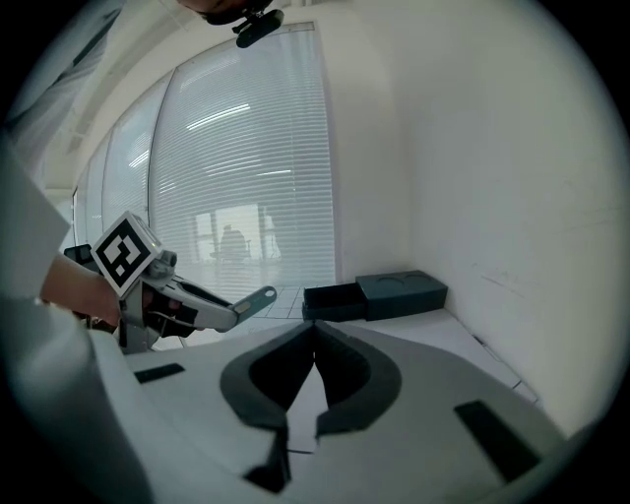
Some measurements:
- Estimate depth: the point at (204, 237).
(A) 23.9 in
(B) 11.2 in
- A
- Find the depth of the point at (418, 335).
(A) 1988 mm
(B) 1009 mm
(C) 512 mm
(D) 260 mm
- D
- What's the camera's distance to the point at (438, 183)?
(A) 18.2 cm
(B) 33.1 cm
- B
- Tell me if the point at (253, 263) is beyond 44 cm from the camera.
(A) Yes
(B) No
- A
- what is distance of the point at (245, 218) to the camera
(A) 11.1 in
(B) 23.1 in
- B
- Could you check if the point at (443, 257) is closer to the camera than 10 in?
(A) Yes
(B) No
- B
